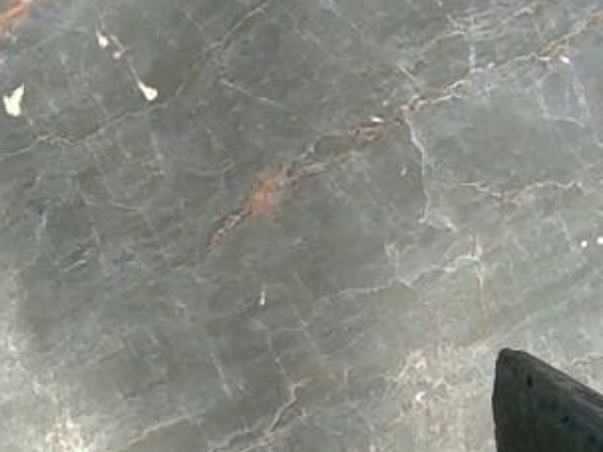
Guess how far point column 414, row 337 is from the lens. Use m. About 0.330m.
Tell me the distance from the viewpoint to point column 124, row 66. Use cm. About 30.9cm.
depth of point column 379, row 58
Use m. About 0.328m.
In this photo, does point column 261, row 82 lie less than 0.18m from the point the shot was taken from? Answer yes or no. No.
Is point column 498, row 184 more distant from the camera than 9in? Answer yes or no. Yes.
